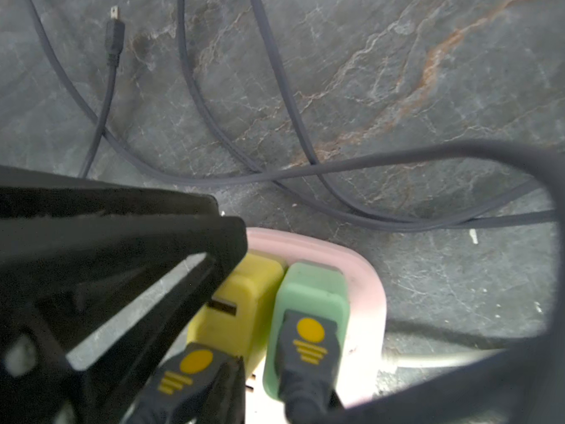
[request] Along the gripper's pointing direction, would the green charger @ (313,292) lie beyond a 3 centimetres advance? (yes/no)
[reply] no
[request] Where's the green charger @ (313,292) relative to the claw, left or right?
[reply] right
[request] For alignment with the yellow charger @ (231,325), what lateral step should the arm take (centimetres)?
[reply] 1.5 centimetres to the left
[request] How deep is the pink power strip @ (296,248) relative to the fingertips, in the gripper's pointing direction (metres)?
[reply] 0.058 metres
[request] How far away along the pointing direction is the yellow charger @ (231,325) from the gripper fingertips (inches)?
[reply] 0.4 inches
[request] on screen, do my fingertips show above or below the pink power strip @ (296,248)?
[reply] below
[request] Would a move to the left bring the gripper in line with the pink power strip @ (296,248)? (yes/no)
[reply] no
